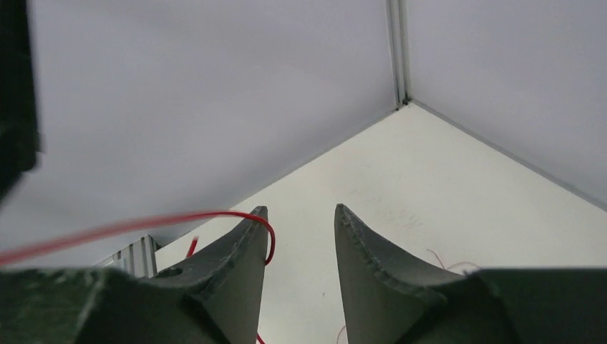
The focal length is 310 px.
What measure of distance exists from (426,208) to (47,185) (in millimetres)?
685

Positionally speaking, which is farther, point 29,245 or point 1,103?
point 29,245

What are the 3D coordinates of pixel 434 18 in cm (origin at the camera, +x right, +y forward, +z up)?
(25.4, 59.6, 30.4)

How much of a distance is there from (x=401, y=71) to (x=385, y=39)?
0.093m

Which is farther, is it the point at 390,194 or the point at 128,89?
the point at 390,194

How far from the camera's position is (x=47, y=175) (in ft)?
1.780

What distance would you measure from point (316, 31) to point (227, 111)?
0.780 feet

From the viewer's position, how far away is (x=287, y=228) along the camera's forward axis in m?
0.617

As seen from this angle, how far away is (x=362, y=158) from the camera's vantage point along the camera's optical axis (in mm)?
688

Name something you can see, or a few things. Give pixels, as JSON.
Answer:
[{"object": "red cable", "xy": [225, 213]}]

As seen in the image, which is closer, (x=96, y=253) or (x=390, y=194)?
(x=390, y=194)

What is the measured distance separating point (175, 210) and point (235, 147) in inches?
7.93

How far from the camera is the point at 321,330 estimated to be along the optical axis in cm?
46.6

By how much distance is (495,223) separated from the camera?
0.500m

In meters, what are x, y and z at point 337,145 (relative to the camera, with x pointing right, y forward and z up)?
(0.085, 0.792, 0.076)

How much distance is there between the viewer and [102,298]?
0.032m

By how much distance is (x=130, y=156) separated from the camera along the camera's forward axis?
1.935ft

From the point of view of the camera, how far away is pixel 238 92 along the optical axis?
61.4cm
